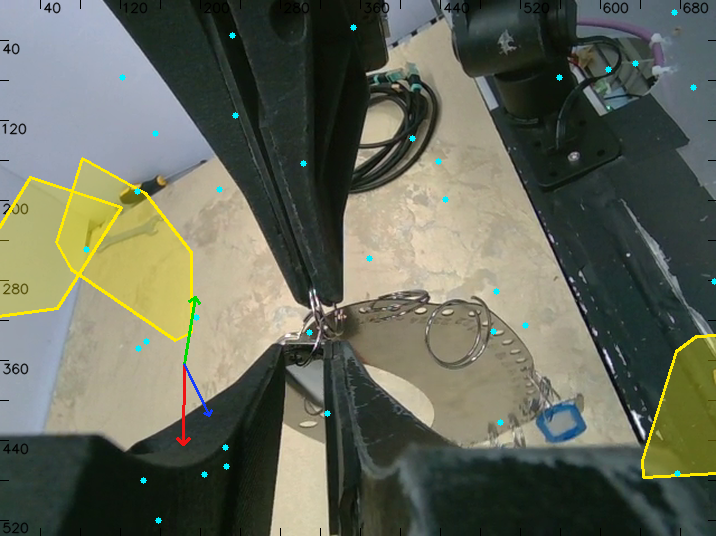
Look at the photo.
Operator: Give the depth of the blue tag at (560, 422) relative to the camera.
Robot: 34.3 cm
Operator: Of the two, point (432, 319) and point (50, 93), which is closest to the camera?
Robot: point (432, 319)
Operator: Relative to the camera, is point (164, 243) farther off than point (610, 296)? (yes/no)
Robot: yes
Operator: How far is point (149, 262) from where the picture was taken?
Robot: 72.0 cm
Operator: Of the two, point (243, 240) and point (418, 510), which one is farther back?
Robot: point (243, 240)
